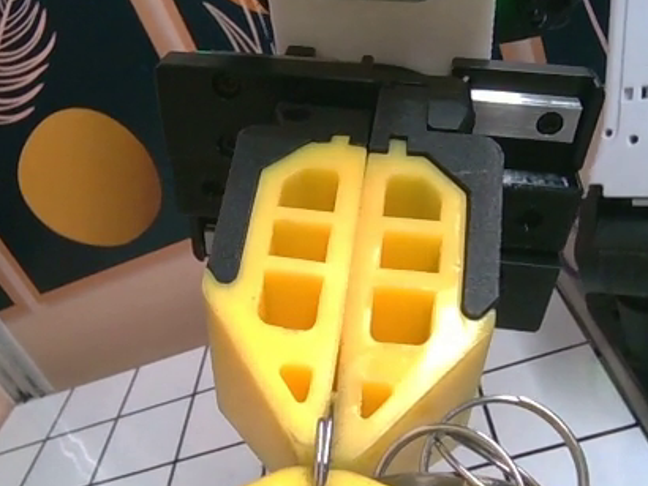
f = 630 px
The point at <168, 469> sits 59 cm from the camera.
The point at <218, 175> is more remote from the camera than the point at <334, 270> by 5 cm.
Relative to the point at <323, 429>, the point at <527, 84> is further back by 5 cm.
